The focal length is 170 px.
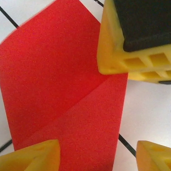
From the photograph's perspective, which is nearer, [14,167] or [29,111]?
[14,167]

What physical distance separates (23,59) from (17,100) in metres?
0.041

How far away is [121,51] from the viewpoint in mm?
69

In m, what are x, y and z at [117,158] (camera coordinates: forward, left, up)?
(0.134, -0.026, -0.060)

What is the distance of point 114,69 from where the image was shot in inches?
3.54

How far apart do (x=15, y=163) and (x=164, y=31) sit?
0.079 metres

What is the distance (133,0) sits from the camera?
0.215ft

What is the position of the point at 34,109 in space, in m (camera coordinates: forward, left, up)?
(0.152, 0.046, -0.022)

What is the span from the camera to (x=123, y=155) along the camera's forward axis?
134mm

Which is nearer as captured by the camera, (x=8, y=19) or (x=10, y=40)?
(x=10, y=40)

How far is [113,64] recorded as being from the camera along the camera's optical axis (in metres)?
0.085

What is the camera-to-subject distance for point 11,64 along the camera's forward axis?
0.552 feet

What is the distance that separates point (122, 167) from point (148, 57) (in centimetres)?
9.9

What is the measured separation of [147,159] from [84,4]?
0.650 ft

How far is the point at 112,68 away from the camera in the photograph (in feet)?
0.290

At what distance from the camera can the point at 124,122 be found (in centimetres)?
14.6

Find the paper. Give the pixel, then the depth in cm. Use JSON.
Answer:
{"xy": [59, 75], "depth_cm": 15.5}

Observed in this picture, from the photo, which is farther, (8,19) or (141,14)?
(8,19)
